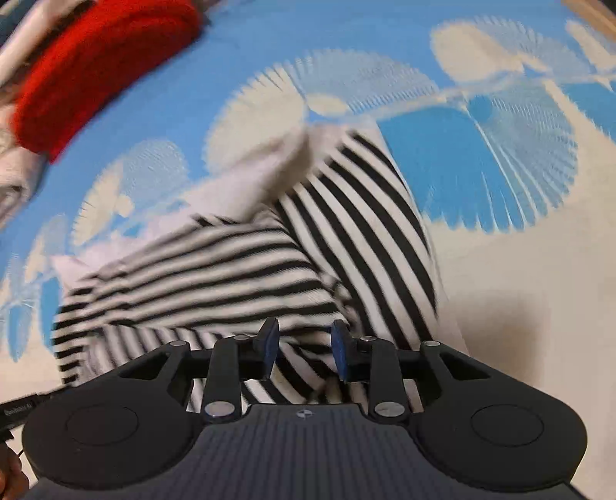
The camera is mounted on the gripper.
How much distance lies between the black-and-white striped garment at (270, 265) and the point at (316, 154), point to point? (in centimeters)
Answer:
11.2 centimeters
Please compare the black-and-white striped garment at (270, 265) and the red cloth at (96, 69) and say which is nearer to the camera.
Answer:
the black-and-white striped garment
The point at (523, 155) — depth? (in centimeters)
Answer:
19.2 centimeters
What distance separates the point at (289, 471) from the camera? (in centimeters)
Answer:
4.0 centimeters
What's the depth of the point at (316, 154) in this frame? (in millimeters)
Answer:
239 millimeters
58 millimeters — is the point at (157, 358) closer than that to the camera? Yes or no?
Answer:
no
